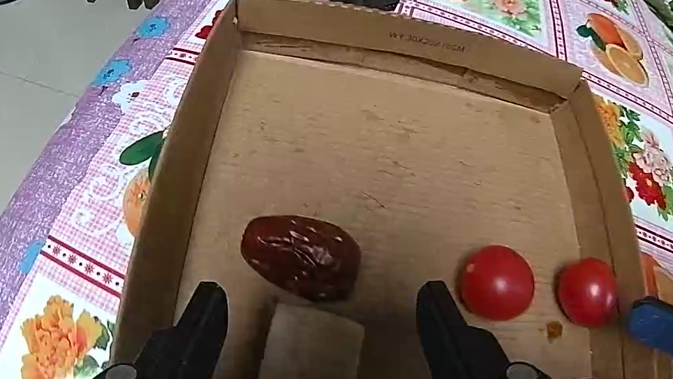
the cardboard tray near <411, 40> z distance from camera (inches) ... 8.3
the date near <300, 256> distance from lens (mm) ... 149
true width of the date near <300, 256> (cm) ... 2.8
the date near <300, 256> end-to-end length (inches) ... 1.7
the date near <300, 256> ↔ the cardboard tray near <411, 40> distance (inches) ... 5.1
